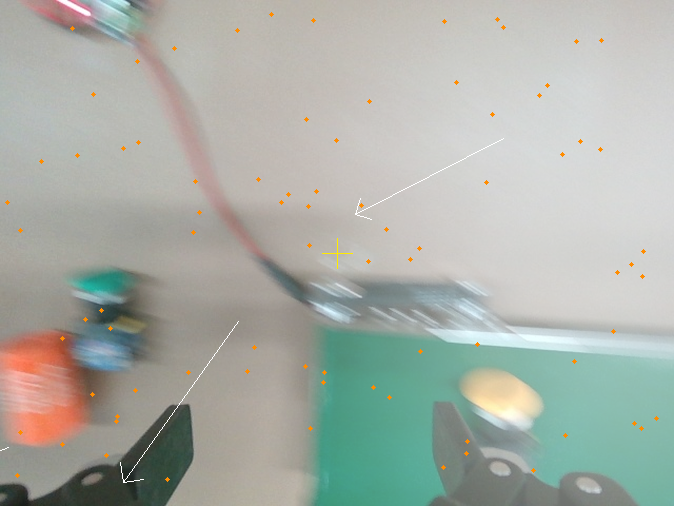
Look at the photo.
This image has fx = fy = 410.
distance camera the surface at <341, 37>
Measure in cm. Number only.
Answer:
29.6
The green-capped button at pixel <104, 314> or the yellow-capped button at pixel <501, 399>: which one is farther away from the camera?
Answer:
green-capped button
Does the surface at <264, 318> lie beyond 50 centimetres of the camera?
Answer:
No
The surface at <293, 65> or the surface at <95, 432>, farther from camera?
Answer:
surface at <95, 432>
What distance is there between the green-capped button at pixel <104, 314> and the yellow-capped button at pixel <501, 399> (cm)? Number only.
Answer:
30.4
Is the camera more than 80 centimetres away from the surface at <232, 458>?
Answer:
No
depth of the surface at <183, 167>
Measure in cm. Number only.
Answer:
31.9
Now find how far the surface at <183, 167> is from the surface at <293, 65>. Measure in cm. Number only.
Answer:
11.5
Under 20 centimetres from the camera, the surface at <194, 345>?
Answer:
No
